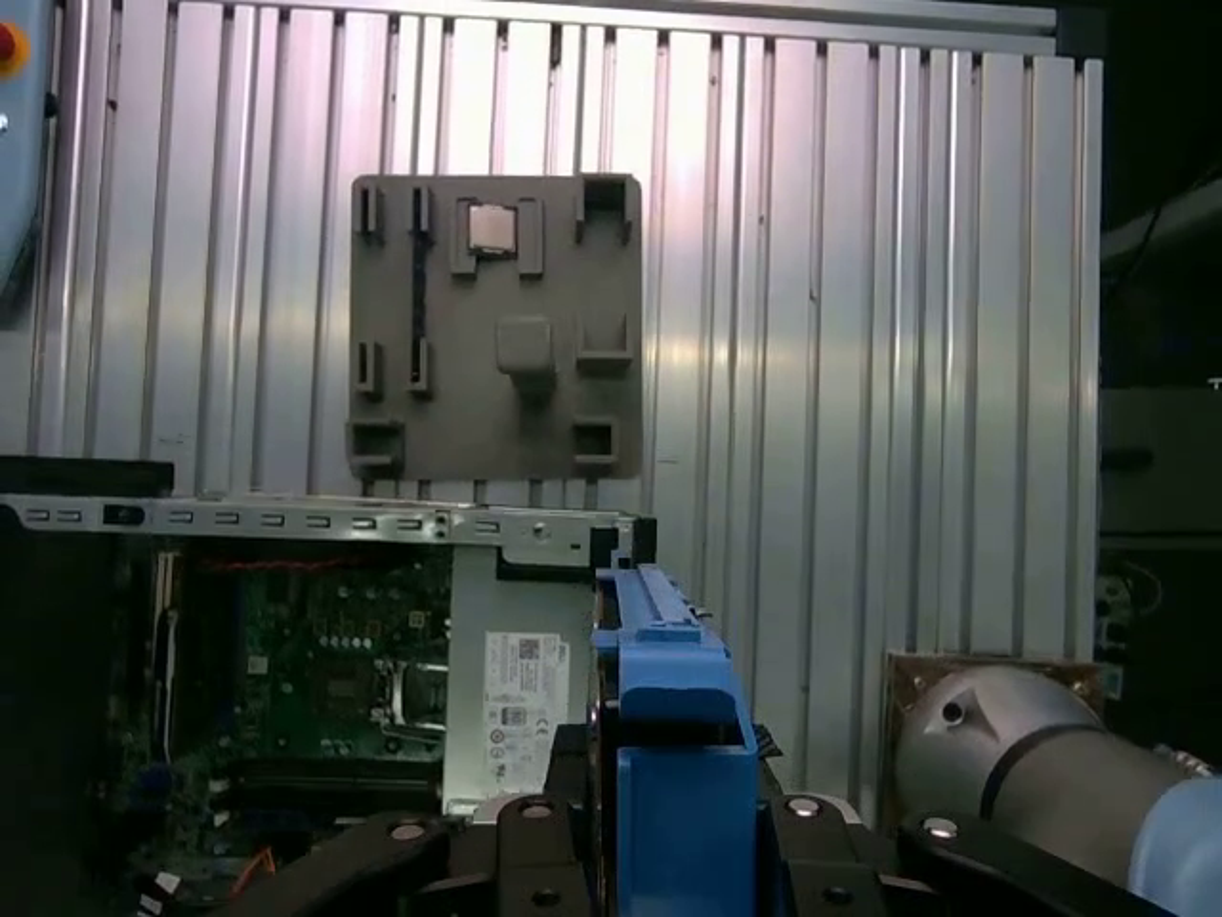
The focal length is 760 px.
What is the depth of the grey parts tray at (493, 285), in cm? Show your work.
Physical size: about 21.5 cm
Edge pixels: (494, 178), (494, 478)
Apparent size = 478 - 178 = 300 px
Depth = focal length * physical size / apparent size = 760 * 21.5 / 300 = 54.5 cm
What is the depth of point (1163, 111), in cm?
145.4
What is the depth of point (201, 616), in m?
0.470
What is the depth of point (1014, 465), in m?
0.558
